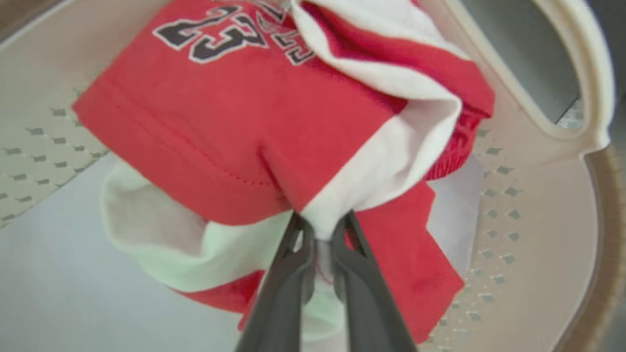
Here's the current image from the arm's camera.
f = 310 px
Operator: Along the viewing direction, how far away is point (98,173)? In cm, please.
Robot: 17.2 centimetres.
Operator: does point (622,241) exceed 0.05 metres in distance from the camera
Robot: Yes.
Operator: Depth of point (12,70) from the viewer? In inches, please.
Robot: 4.5 inches.
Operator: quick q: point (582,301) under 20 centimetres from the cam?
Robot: Yes.
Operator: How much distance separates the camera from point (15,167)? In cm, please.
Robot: 14.4 centimetres.
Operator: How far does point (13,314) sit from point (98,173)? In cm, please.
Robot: 8.5 centimetres.
